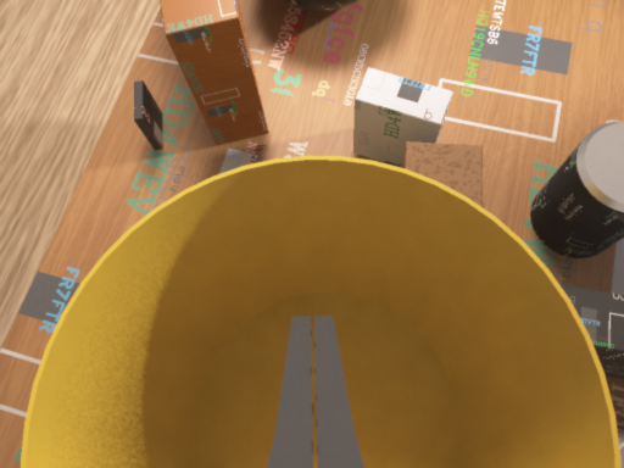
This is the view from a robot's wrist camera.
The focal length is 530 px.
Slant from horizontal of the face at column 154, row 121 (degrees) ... 90
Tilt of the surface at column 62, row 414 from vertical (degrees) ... 1
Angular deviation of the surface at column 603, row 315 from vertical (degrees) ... 90
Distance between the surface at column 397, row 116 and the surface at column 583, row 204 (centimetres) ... 15
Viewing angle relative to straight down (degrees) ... 20
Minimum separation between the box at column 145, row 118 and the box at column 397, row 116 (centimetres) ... 19
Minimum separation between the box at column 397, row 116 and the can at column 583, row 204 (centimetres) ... 10
